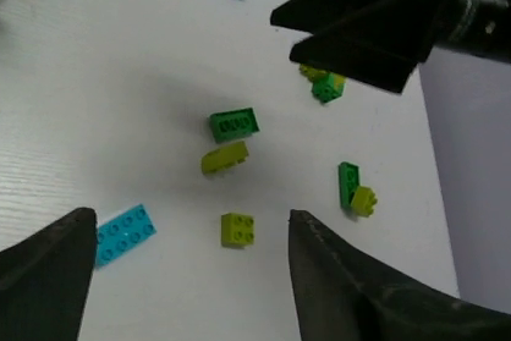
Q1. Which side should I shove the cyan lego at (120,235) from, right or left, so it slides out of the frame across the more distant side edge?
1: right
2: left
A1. 2

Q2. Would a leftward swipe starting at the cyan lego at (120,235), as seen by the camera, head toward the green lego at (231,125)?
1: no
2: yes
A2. 1

